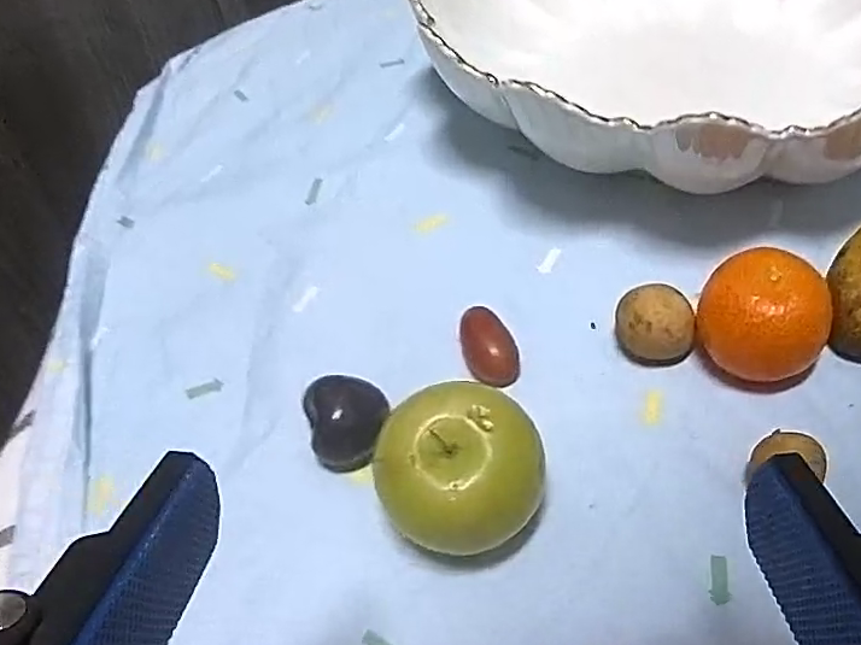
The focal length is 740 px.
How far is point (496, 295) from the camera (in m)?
0.28
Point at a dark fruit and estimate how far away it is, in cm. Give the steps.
Location: (344, 410)
Edges: (323, 464), (355, 377)
Span in pixels = sqrt((355 - 323)^2 + (464 - 377)^2) = 93 px
Actual span: about 3.0 cm
Depth = focal length * actual span / span in pixels = 740 * 3.0 / 93 = 23.9 cm
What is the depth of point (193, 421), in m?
0.25
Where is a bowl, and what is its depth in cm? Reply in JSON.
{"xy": [700, 35], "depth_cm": 39.5}
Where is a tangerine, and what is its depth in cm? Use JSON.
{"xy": [766, 302], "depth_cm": 22.2}
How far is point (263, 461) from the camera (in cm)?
23.8
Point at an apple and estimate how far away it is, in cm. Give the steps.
Location: (458, 459)
Edges: (458, 381), (458, 555)
Span in pixels = 555 - 381 = 174 px
Actual span: about 4.8 cm
Depth = focal length * actual span / span in pixels = 740 * 4.8 / 174 = 20.4 cm
